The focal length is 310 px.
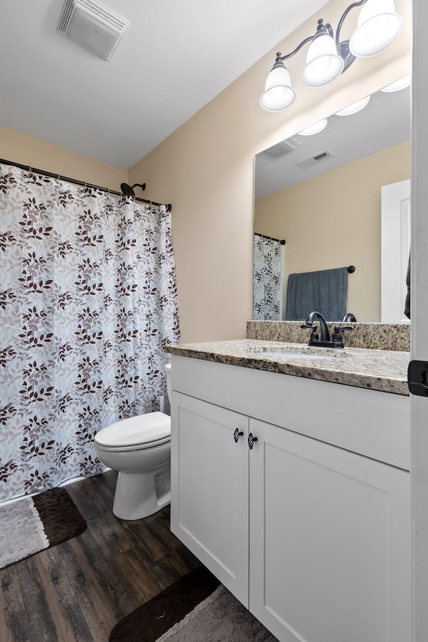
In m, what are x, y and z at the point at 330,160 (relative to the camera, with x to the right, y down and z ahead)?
(0.54, -0.74, 1.44)

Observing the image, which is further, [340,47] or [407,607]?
[340,47]

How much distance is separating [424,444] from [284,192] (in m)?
1.46

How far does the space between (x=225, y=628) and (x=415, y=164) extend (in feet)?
4.74

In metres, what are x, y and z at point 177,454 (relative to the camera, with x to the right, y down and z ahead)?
(-0.16, 0.58, 1.35)

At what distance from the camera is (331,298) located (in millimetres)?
1460

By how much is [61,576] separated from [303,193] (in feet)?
6.66

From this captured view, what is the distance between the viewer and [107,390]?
2.19 meters

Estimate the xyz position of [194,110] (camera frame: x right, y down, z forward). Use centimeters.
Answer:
(-13, -144, 214)

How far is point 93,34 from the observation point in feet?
5.09

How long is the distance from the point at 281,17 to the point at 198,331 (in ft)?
5.66

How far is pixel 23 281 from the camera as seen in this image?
186 centimetres

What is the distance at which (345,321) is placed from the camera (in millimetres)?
1403

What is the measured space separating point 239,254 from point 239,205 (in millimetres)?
289

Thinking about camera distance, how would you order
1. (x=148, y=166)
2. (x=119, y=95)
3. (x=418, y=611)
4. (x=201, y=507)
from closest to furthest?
(x=418, y=611) < (x=201, y=507) < (x=119, y=95) < (x=148, y=166)

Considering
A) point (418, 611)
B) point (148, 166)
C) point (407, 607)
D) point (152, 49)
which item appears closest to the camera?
point (418, 611)

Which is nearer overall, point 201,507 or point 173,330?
point 201,507

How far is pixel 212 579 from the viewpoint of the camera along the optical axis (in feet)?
4.15

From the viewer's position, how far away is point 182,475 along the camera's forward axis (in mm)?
1318

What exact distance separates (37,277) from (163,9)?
1522mm

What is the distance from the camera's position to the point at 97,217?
6.96ft

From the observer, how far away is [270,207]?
1723mm
